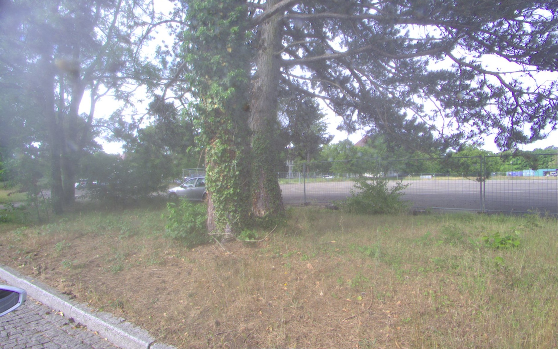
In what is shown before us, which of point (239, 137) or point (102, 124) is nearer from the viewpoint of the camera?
point (239, 137)

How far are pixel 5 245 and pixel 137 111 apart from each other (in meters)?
6.06

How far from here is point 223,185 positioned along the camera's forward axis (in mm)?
4737

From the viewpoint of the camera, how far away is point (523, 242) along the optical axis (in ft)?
14.6

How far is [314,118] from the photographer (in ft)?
51.2

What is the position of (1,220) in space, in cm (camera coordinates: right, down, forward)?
(-829, 118, 850)

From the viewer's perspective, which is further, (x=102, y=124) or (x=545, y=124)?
(x=102, y=124)

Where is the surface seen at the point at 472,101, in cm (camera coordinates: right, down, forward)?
(478, -187, 707)

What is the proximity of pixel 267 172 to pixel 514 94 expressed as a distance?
6.17 meters

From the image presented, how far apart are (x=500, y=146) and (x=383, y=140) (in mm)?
5554

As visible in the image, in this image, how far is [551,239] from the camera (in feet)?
15.5

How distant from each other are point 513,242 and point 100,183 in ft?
40.2

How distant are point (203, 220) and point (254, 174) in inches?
46.8

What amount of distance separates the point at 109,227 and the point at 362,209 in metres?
7.55

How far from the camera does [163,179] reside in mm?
13730

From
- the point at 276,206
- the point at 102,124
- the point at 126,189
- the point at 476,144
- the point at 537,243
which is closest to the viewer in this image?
the point at 537,243

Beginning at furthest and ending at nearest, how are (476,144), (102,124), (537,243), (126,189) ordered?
1. (102,124)
2. (126,189)
3. (476,144)
4. (537,243)

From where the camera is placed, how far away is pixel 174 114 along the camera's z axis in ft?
35.8

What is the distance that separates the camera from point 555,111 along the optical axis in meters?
6.96

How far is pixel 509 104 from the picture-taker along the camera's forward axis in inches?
276

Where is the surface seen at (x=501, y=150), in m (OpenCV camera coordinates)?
(5.80, -0.75, 7.46)

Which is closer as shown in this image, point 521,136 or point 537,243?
point 537,243

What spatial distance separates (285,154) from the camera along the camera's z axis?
15.2m
